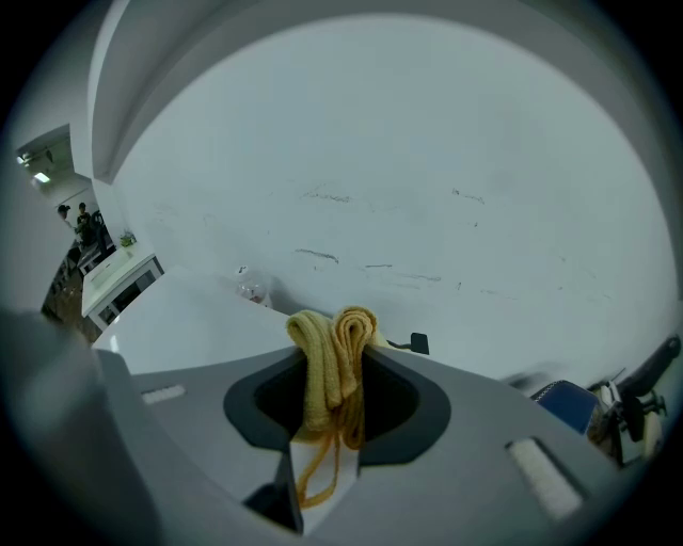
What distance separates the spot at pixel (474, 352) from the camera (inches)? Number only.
11.6

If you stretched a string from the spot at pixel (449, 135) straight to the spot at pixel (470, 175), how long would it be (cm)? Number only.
5.1

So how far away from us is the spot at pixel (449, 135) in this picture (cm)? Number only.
12.8

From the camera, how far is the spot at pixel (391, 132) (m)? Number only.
0.147

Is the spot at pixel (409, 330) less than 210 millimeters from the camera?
No

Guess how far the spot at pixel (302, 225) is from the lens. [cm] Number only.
25.0

